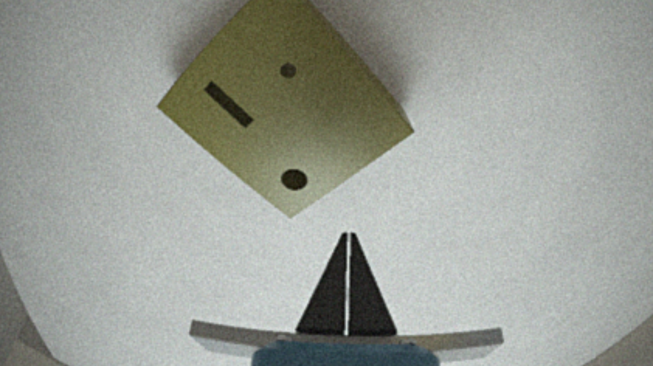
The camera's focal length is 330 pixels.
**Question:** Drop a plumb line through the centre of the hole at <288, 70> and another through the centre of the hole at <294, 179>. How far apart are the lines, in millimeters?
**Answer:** ~50 mm

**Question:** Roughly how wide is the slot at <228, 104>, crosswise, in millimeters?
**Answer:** ~6 mm

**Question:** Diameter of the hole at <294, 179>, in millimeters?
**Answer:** ~12 mm

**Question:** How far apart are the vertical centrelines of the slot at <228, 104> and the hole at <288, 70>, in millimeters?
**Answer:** ~28 mm

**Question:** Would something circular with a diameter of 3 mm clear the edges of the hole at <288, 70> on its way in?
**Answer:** yes

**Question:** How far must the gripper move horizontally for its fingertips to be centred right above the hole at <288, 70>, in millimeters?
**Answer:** ~62 mm

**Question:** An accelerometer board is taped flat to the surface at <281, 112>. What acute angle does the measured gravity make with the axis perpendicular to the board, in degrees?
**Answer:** ~0°

